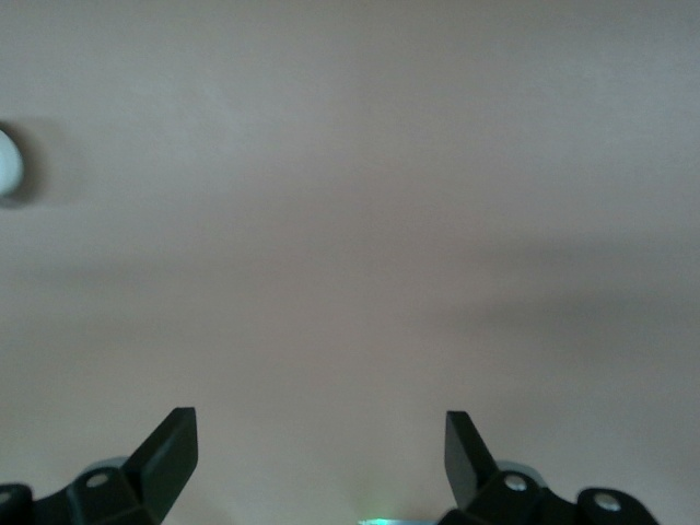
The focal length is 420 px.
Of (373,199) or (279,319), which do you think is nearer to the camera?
(373,199)

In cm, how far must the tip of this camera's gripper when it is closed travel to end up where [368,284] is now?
43.1

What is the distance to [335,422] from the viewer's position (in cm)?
64.7

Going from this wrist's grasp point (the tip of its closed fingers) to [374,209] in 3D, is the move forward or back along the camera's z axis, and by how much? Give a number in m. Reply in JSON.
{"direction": "forward", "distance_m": 0.403}

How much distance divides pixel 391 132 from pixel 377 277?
0.193m

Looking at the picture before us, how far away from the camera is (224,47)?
1.750 ft

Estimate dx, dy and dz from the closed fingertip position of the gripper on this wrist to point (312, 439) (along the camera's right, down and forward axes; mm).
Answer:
(-52, 213, 493)

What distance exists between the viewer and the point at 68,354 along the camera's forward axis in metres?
0.651

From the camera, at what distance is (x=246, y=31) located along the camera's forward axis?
52.7 cm

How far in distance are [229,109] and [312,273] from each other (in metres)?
0.243

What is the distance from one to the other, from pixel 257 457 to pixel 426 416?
27.6 cm

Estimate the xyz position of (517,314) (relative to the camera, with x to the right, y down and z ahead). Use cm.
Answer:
(23.0, 7.0, 58.8)

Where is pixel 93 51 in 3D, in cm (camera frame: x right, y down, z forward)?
(-33.7, -27.6, 54.5)

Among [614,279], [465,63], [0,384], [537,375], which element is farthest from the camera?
[0,384]

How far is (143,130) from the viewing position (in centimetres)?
56.5

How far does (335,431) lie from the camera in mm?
651

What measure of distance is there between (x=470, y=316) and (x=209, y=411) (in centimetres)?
42.5

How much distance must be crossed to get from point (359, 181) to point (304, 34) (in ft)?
0.632

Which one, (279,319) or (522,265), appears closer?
(522,265)

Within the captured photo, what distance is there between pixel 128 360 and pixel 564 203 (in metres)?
0.669

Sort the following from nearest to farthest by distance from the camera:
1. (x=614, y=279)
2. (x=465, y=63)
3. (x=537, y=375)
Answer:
(x=465, y=63) < (x=614, y=279) < (x=537, y=375)

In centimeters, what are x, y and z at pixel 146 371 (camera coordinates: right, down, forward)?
(-31.9, 16.5, 64.8)

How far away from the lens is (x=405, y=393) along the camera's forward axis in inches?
24.71

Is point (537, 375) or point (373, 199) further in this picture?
point (537, 375)

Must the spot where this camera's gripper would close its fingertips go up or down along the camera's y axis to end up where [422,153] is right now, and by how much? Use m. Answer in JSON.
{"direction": "up", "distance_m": 0.203}

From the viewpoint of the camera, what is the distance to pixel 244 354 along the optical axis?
631mm

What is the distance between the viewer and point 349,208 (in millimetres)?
569
